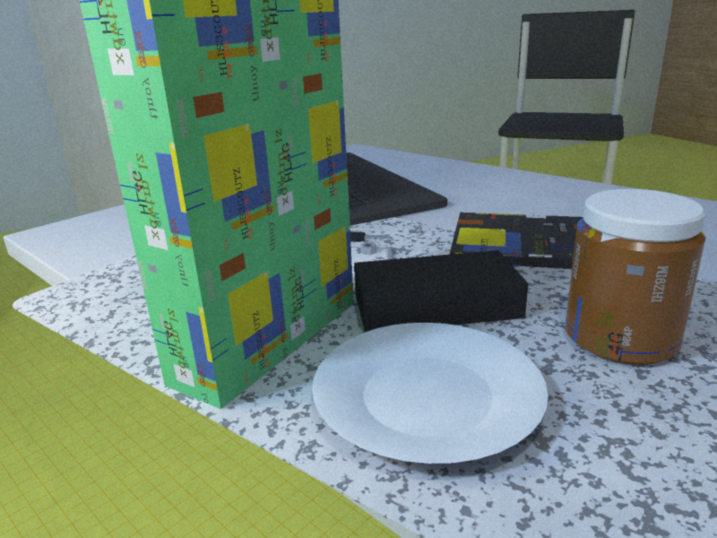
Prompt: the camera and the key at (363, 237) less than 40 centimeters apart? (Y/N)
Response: N

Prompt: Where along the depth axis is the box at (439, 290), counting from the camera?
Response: 46.8 centimeters

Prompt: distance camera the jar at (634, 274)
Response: 38.7 centimeters

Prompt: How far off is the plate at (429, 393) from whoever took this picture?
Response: 39.3 centimeters

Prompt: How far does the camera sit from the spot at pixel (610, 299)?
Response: 40.2 centimeters

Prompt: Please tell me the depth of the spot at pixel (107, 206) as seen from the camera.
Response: 209.6 centimeters

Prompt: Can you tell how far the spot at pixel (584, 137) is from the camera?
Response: 203.2 centimeters

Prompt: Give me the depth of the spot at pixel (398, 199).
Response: 77.3 centimeters

